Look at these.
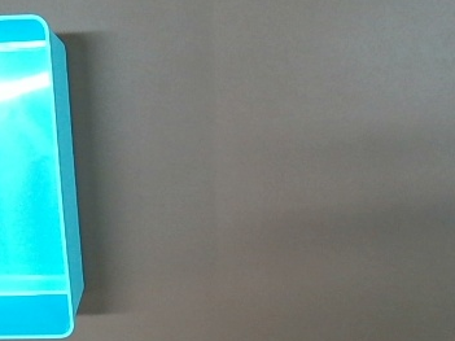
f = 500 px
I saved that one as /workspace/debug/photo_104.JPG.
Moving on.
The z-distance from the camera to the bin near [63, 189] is 0.507 meters.
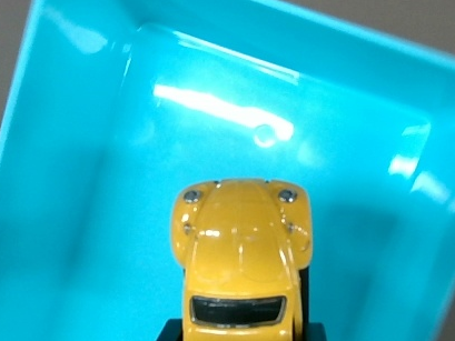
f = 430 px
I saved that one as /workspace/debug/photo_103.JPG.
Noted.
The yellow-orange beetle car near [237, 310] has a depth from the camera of 0.137 meters.
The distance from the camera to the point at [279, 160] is 0.310 meters.
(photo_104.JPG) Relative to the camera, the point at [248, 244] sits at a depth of 0.605 meters.
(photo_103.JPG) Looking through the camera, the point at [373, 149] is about 0.301 meters away.
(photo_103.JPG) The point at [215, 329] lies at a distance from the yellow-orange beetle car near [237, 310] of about 0.010 meters.
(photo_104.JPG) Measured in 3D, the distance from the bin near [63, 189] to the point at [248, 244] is 0.227 meters.
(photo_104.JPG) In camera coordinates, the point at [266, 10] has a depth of 0.580 meters.
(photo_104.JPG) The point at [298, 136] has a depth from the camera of 0.597 meters.
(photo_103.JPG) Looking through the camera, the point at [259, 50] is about 0.295 meters away.
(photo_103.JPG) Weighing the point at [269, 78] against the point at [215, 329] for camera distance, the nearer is the point at [215, 329].
